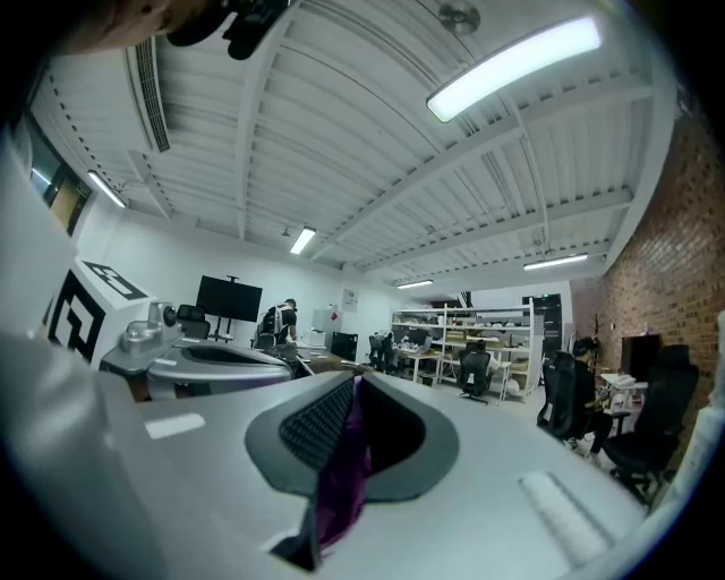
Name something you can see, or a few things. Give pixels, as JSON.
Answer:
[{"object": "cloth", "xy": [340, 476]}]

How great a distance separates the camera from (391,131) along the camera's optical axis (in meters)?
1.218

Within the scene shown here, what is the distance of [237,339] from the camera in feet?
9.940

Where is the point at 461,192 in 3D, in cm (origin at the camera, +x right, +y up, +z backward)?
(123.4, 117.5, -170.7)

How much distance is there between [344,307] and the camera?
446.5 centimetres

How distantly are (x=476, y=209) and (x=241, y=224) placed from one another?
3821 millimetres

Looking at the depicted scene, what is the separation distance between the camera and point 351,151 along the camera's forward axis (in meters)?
1.460

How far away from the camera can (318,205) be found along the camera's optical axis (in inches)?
90.40

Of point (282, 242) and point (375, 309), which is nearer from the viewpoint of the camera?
point (282, 242)

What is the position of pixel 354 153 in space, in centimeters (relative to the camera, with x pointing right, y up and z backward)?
(-5.5, 140.4, -148.3)

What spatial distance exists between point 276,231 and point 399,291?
3.901 m

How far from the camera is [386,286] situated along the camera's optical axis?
17.279ft

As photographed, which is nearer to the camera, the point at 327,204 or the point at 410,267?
the point at 327,204

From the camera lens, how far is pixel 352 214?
2.428 meters

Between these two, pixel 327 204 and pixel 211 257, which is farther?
pixel 211 257

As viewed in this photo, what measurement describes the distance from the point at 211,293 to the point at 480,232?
193.40 inches

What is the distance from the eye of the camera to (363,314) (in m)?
4.673

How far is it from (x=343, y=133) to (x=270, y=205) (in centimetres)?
162.3
